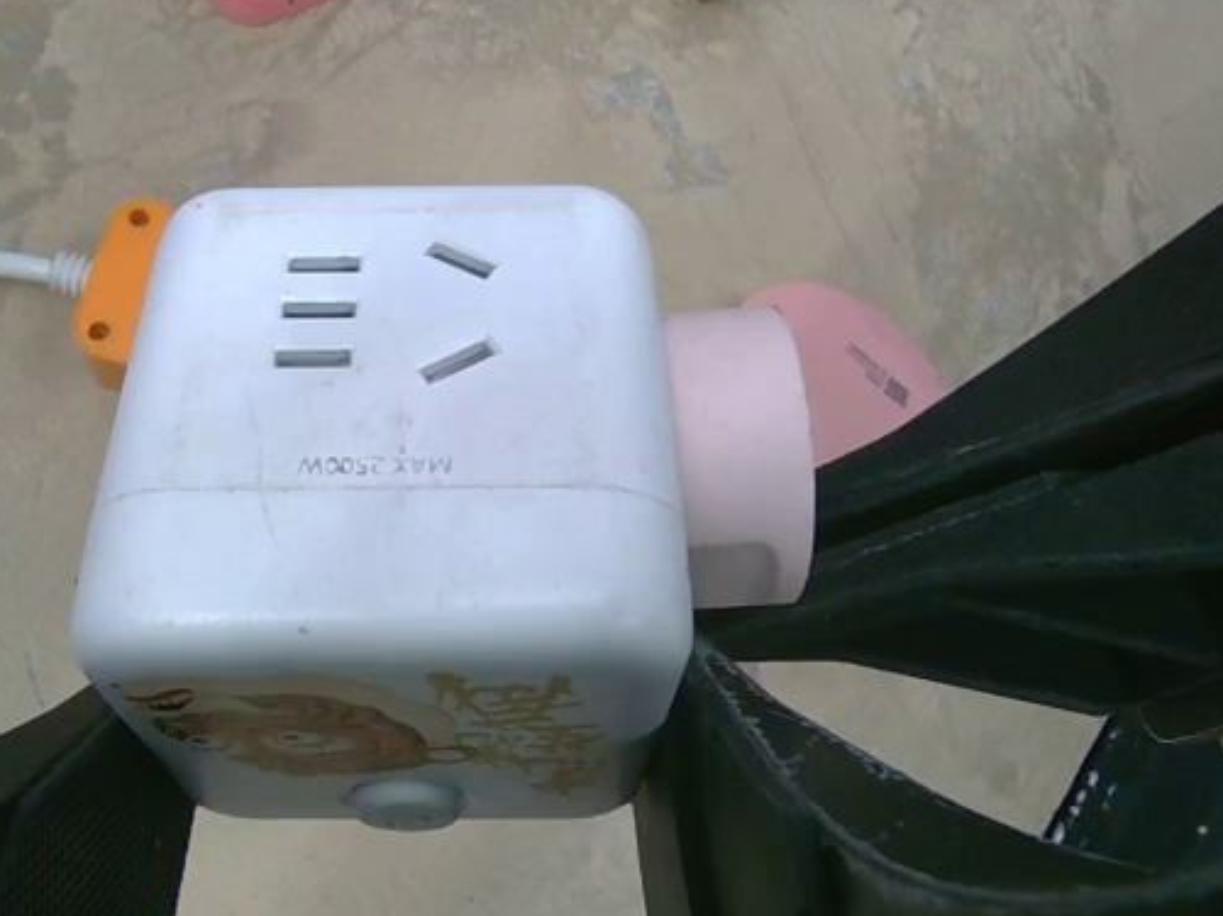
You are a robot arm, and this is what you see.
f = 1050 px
If someone blew on the orange socket at x=111, y=301 from the side facing the middle of the photo, which way would it drift in the image, left or right? Format: JSON
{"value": "left"}

To tow the white cube adapter at x=384, y=607 over to the orange socket at x=111, y=301, which way should the robot drag it, left or right? Format: JSON
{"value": "left"}

With two side-by-side cameras at this spot, which would have the smaller pixel offset between views: the white cube adapter at x=384, y=607 or the orange socket at x=111, y=301? Format: JSON
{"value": "the orange socket"}

Counting pixel rows from the top of the image, which of the orange socket at x=111, y=301 or the white cube adapter at x=384, y=607 has the lower row index? Format: JSON
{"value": "the orange socket"}

If the image is covered over from the bottom upward, is the orange socket at x=111, y=301 hidden before the white cube adapter at x=384, y=607? Format: JSON
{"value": "no"}

Would an on-camera flash light the white cube adapter at x=384, y=607 more strongly than the orange socket at x=111, y=301? Format: JSON
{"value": "yes"}

